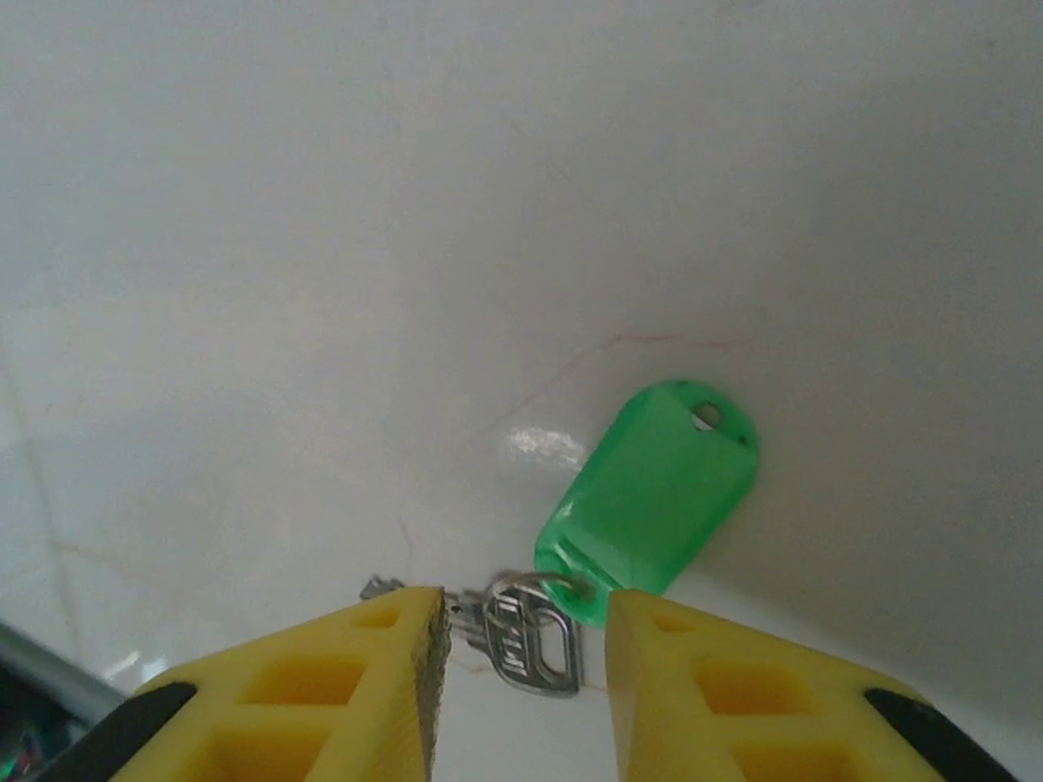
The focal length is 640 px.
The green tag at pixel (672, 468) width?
0.022 meters
